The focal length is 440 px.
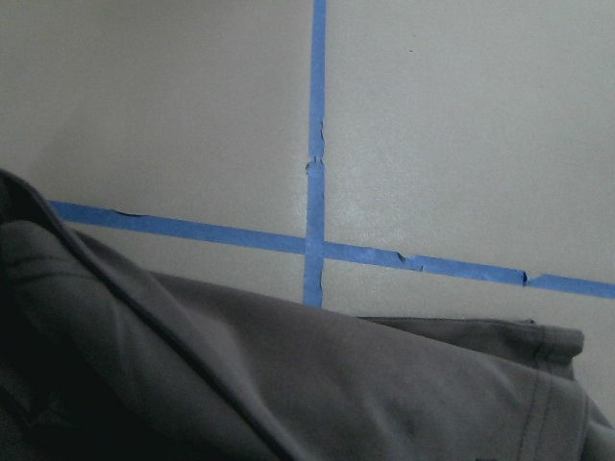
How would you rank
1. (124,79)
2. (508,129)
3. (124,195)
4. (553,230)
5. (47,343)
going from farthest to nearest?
1. (508,129)
2. (553,230)
3. (124,79)
4. (124,195)
5. (47,343)

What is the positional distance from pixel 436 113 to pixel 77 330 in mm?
264

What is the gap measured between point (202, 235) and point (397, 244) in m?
0.108

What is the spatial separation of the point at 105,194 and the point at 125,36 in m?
0.122

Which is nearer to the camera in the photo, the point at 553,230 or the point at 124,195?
the point at 124,195

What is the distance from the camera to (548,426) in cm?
20.6

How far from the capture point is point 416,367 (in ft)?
0.673

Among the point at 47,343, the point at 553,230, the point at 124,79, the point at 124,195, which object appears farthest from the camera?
the point at 553,230

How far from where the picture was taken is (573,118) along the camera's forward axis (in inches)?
14.03

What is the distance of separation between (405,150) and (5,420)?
250mm

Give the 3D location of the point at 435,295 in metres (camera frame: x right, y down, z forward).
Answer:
(0.069, 0.036, 0.241)

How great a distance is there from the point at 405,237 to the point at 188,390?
0.146 meters

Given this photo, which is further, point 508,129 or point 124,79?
point 508,129

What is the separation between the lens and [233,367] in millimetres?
182

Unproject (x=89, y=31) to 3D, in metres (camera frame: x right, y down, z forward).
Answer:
(-0.137, -0.124, 0.278)

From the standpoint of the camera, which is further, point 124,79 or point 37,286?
point 124,79

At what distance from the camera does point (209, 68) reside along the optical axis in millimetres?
286

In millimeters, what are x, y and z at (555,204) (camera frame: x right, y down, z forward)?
(168, -17, 301)

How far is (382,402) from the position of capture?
0.194 m

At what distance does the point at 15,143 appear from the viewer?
0.743 feet

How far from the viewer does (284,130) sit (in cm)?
27.5

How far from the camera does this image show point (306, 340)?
19.9 cm

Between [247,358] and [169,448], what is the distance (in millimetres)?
44
